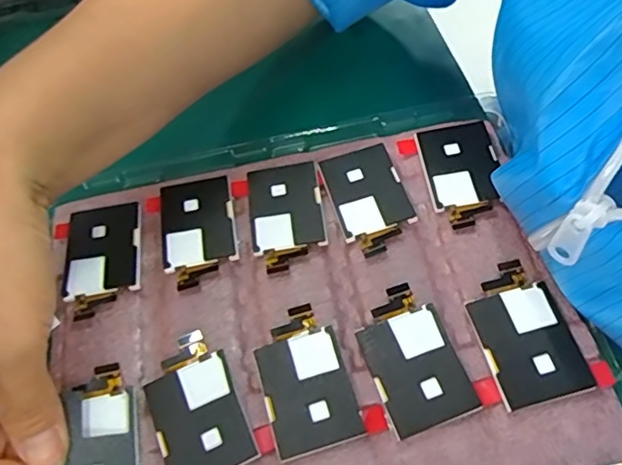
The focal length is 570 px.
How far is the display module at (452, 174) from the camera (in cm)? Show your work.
Edge pixels: (447, 126), (474, 224)
True span ≈ 5.0 cm
Apparent span = sqrt((474 - 447)^2 + (224 - 126)^2) = 102 px
Depth = focal length * true span / apparent span = 570 * 5.0 / 102 = 27.9 cm
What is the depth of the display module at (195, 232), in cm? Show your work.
Edge pixels: (194, 181), (193, 286)
True span ≈ 5.1 cm
Apparent span = sqrt((194 - 193)^2 + (286 - 181)^2) = 105 px
Depth = focal length * true span / apparent span = 570 * 5.1 / 105 = 27.7 cm
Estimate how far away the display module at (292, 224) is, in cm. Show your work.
Edge pixels: (273, 167), (287, 269)
True span ≈ 5.0 cm
Apparent span = sqrt((287 - 273)^2 + (269 - 167)^2) = 103 px
Depth = focal length * true span / apparent span = 570 * 5.0 / 103 = 27.7 cm
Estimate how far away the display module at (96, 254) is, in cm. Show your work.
Edge pixels: (92, 209), (92, 316)
True span ≈ 5.1 cm
Apparent span = 316 - 209 = 107 px
Depth = focal length * true span / apparent span = 570 * 5.1 / 107 = 27.2 cm
